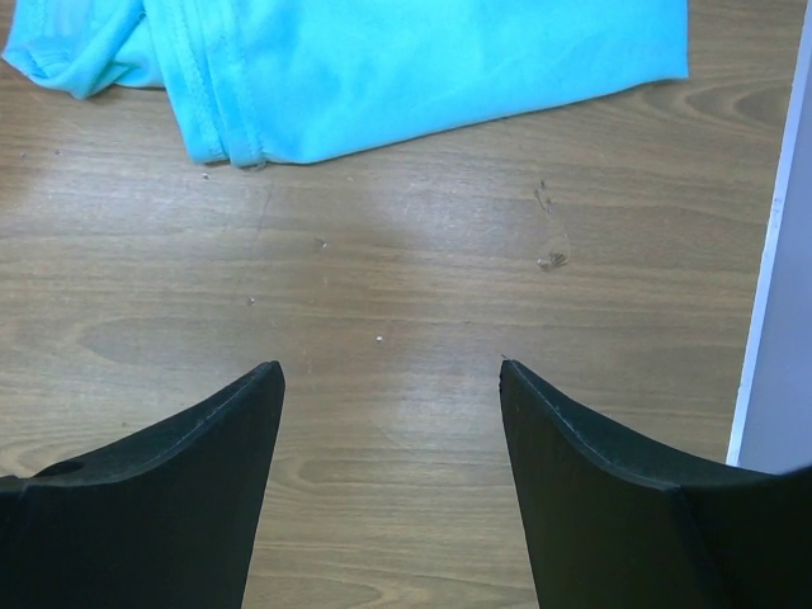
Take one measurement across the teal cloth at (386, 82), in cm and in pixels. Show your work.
Real size ≈ 29.2 cm
Edges: (34, 82), (646, 82)
Apparent size = 646 − 34 = 612 px
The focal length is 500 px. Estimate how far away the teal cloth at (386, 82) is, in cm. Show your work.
Distance = focal length × real size / apparent size = 500 × 29.2 / 612 = 23.9 cm
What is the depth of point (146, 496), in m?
0.072
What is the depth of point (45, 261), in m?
0.256
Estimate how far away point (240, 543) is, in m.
0.110
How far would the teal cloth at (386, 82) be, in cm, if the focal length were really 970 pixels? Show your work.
Distance = focal length × real size / apparent size = 970 × 29.2 / 612 = 46.3 cm
